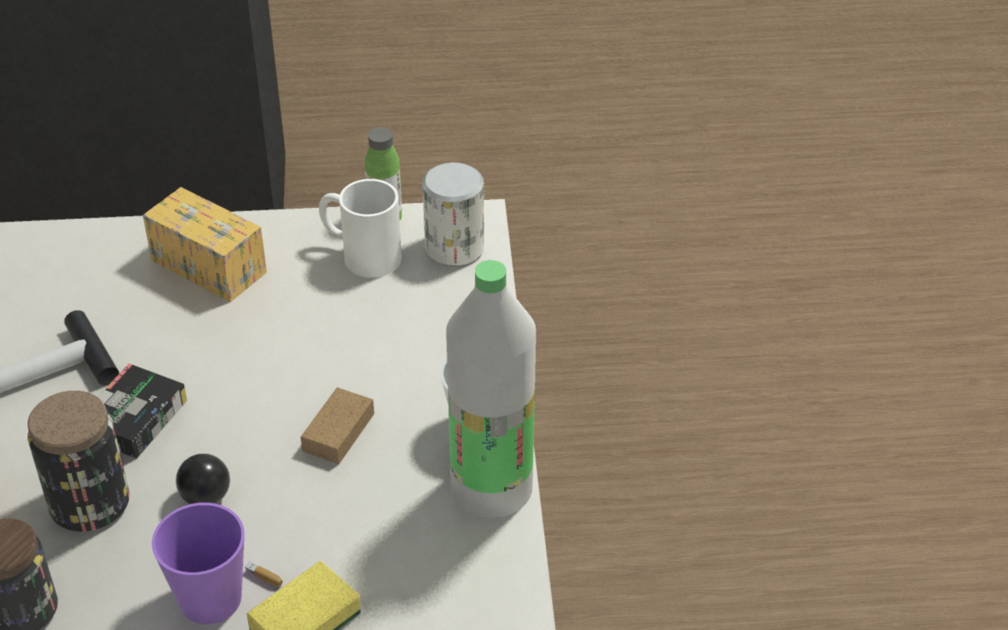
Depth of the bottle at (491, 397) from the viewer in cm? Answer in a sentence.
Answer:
Along the camera's viewing axis, the bottle at (491, 397) is 159cm out.
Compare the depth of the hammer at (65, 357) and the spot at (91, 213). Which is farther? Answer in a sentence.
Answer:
Of the two, the hammer at (65, 357) and the spot at (91, 213), the farther is the spot at (91, 213).
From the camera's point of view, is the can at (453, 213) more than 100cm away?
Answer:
yes
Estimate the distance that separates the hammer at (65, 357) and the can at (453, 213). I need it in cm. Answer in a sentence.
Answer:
The can at (453, 213) lies at a distance from the hammer at (65, 357) of about 48cm.
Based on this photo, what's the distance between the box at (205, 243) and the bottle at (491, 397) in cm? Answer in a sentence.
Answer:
A straight line from the box at (205, 243) to the bottle at (491, 397) would be 50cm long.
